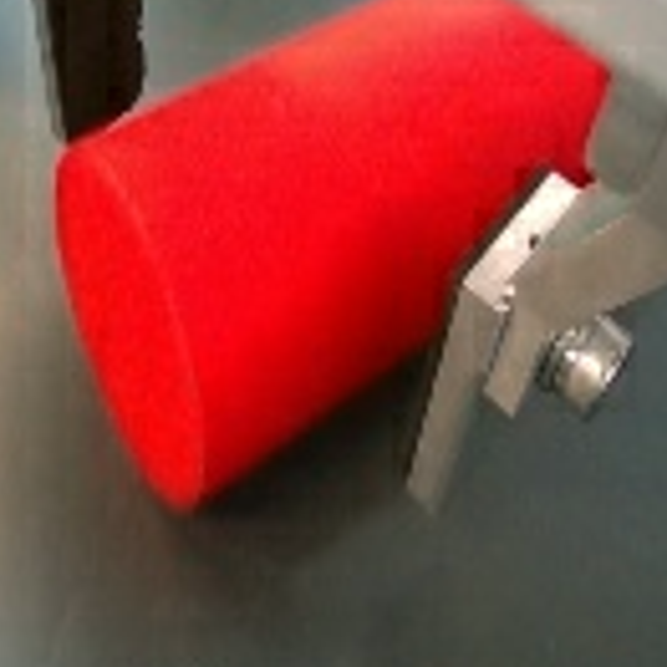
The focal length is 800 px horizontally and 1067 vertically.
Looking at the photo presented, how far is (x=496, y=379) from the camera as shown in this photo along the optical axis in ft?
0.408

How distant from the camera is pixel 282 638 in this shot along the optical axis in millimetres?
137

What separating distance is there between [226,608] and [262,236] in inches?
2.00

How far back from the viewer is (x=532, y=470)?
0.166 m

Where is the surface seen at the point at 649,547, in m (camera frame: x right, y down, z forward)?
(0.060, 0.031, 0.162)

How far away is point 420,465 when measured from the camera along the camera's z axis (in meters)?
0.142

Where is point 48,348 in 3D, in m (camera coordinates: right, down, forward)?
(-0.059, 0.002, 0.157)

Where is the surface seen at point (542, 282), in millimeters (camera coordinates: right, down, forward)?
(27, -5, 111)

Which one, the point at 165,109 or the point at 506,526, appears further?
the point at 506,526

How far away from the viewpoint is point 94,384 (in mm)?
155

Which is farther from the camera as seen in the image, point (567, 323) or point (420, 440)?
point (420, 440)

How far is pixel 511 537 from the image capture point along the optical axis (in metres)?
0.157

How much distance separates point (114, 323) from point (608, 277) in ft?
0.249

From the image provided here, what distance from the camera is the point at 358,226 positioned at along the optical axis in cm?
13.0

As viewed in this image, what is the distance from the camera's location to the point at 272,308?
0.399ft

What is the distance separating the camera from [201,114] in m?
0.128

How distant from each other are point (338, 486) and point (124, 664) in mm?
49

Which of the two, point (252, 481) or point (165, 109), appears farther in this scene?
point (252, 481)

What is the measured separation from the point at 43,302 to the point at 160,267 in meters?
0.063

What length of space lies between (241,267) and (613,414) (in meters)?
0.095

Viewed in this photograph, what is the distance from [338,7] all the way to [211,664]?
15.3 cm
